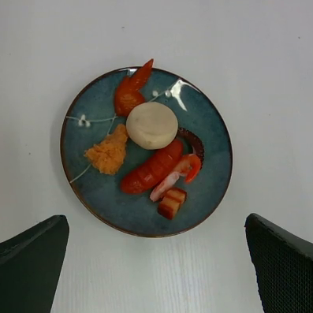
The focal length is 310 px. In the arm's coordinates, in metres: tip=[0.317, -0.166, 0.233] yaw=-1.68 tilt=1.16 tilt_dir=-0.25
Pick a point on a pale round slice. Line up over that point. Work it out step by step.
Pale round slice: at (151, 124)
Going straight down, the gripper lands at: (99, 248)
Error right in the picture ≈ 0.044 m
Error up in the picture ≈ 0.132 m
Picture right, in the arm's axes = (cos(yaw), sin(yaw)) = (cos(-1.68), sin(-1.68)) = (-0.109, -0.994)
Picture up, in the arm's axes = (-sin(yaw), cos(yaw)) = (0.994, -0.109)
Move = error right × picture right + error up × picture up = 0.044 × (-0.109, -0.994) + 0.132 × (0.994, -0.109) = (0.126, -0.058) m
Goal = tip + move = (0.317, -0.166) + (0.126, -0.058) = (0.443, -0.224) m
Distance to move = √(0.126² + (-0.058)²) = 0.139 m
Lined up already (within 0.02 m)? 0.139 ≥ 0.02, so no
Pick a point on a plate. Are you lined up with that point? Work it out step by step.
Plate: at (124, 206)
Going straight down, the gripper lands at: (99, 248)
Error right in the picture ≈ 0.024 m
Error up in the picture ≈ 0.045 m
Picture right, in the arm's axes = (cos(yaw), sin(yaw)) = (cos(-1.68), sin(-1.68)) = (-0.109, -0.994)
Picture up, in the arm's axes = (-sin(yaw), cos(yaw)) = (0.994, -0.109)
Move = error right × picture right + error up × picture up = 0.024 × (-0.109, -0.994) + 0.045 × (0.994, -0.109) = (0.042, -0.029) m
Goal = tip + move = (0.317, -0.166) + (0.042, -0.029) = (0.359, -0.195) m
Distance to move = √(0.042² + (-0.029)²) = 0.051 m
Lined up (within 0.02 m)? 0.051 ≥ 0.02, so no
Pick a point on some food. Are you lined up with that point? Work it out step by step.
Food: at (151, 143)
Going straight down, the gripper lands at: (99, 248)
Error right in the picture ≈ 0.044 m
Error up in the picture ≈ 0.110 m
Picture right, in the arm's axes = (cos(yaw), sin(yaw)) = (cos(-1.68), sin(-1.68)) = (-0.109, -0.994)
Picture up, in the arm's axes = (-sin(yaw), cos(yaw)) = (0.994, -0.109)
Move = error right × picture right + error up × picture up = 0.044 × (-0.109, -0.994) + 0.110 × (0.994, -0.109) = (0.105, -0.056) m
Goal = tip + move = (0.317, -0.166) + (0.105, -0.056) = (0.422, -0.222) m
Distance to move = √(0.105² + (-0.056)²) = 0.119 m
Lined up (within 0.02 m)? 0.119 ≥ 0.02, so no
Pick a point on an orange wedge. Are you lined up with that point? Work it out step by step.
Orange wedge: at (132, 87)
Going straight down, the gripper lands at: (99, 248)
Error right in the picture ≈ 0.027 m
Error up in the picture ≈ 0.188 m
Picture right, in the arm's axes = (cos(yaw), sin(yaw)) = (cos(-1.68), sin(-1.68)) = (-0.109, -0.994)
Picture up, in the arm's axes = (-sin(yaw), cos(yaw)) = (0.994, -0.109)
Move = error right × picture right + error up × picture up = 0.027 × (-0.109, -0.994) + 0.188 × (0.994, -0.109) = (0.184, -0.047) m
Goal = tip + move = (0.317, -0.166) + (0.184, -0.047) = (0.501, -0.213) m
Distance to move = √(0.184² + (-0.047)²) = 0.190 m
Lined up (within 0.02 m)? 0.190 ≥ 0.02, so no
